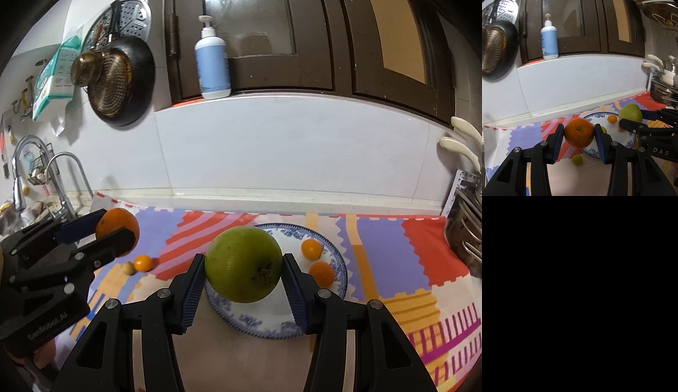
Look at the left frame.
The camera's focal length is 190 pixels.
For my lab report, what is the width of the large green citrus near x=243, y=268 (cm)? about 4.6 centimeters
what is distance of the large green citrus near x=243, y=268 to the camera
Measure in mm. about 95 millimeters
